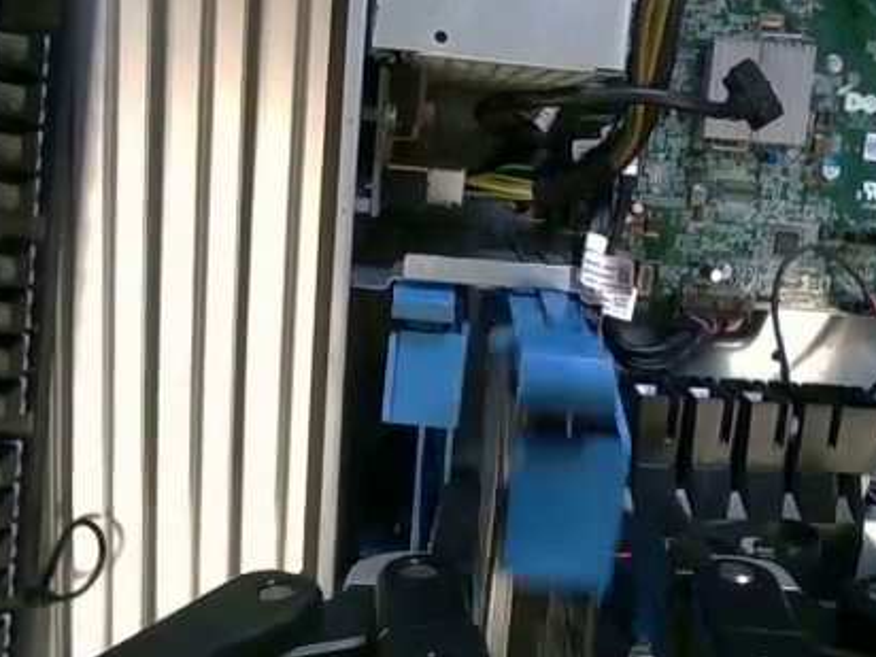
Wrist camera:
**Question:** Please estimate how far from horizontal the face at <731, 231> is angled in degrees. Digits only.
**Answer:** 4

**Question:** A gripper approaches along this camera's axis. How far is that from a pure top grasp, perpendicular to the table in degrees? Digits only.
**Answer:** 14

